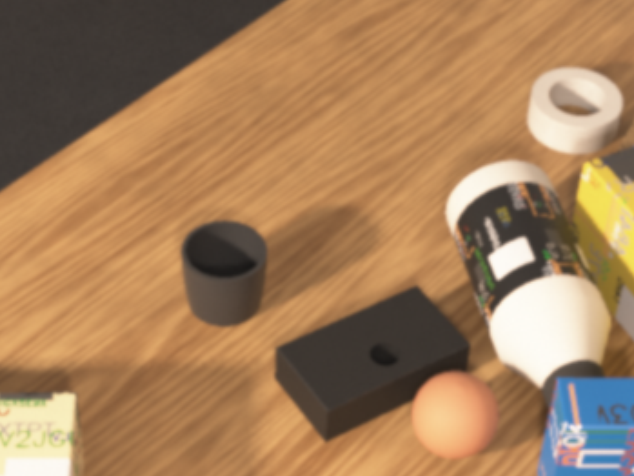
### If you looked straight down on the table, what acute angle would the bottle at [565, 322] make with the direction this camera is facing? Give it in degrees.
14°.

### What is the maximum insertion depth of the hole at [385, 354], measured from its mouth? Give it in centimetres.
1.4 cm.

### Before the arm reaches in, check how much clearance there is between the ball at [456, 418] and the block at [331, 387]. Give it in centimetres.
1.0 cm.

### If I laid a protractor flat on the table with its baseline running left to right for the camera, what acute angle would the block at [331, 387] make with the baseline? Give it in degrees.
32°.

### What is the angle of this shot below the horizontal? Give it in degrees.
45°.

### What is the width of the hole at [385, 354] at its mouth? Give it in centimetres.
1.4 cm.

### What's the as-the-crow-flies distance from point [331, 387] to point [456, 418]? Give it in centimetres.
6.2 cm.

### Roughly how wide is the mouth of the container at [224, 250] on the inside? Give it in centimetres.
3.7 cm.

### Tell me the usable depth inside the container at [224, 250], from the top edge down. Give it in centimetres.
2.7 cm.

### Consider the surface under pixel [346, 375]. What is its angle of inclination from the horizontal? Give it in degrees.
0°.

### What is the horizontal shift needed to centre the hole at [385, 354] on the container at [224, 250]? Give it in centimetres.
9.3 cm.

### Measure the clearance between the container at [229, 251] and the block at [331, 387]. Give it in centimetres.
3.6 cm.

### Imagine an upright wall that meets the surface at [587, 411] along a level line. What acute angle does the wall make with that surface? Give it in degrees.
90°.

